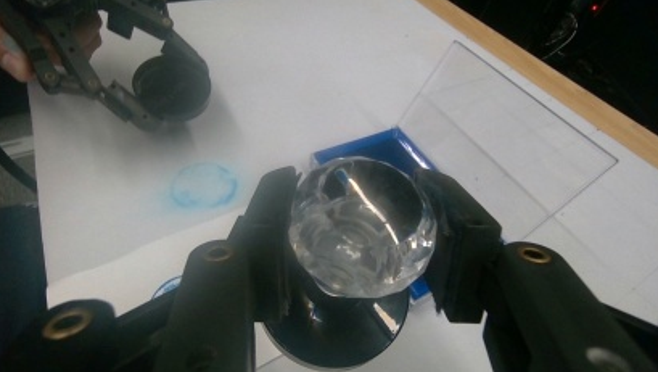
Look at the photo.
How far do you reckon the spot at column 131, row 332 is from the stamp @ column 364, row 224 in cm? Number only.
5.2
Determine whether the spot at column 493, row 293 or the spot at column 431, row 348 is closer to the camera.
spot at column 493, row 293
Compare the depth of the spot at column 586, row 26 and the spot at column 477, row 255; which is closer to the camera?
spot at column 477, row 255
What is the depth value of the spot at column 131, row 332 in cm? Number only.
6.2
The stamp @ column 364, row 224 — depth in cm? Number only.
8.4
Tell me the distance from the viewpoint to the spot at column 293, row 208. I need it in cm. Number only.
8.9
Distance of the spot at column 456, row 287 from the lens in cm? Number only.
8.0
